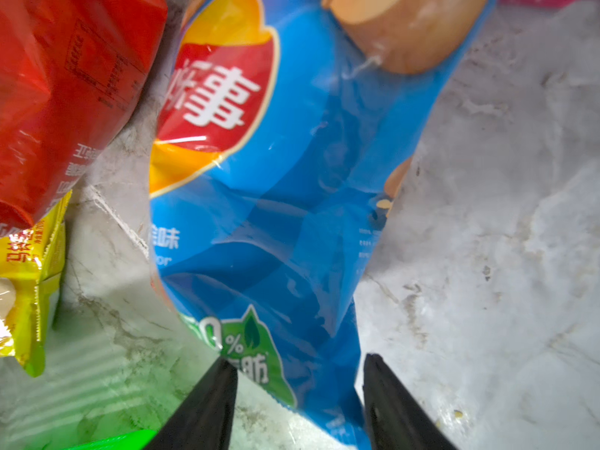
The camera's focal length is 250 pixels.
- What's the distance to the surface at (x=580, y=66) from the camera position (cm)?
- 12.3 cm
- Where along the depth axis is the surface at (x=245, y=421), counting from the camera (cm)?
- 19.7 cm
- From where this photo was taken, how far away is the surface at (x=14, y=225) (cm)?
- 13.2 cm
- Straight-line distance, the surface at (x=580, y=66) to the surface at (x=25, y=47) (cm)?
- 26.2 cm
- How far off is the surface at (x=567, y=320) from whoever took this picture (cm)?
- 13.0 cm
